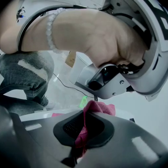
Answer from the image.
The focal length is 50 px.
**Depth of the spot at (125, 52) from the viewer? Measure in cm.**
4.2 cm

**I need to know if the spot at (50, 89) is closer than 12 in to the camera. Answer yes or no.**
no

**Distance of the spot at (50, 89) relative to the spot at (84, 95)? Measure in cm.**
48.6 cm

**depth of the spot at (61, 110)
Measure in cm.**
46.3 cm

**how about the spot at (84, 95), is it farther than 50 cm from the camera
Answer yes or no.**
yes

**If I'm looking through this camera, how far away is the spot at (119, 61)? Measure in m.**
0.057 m

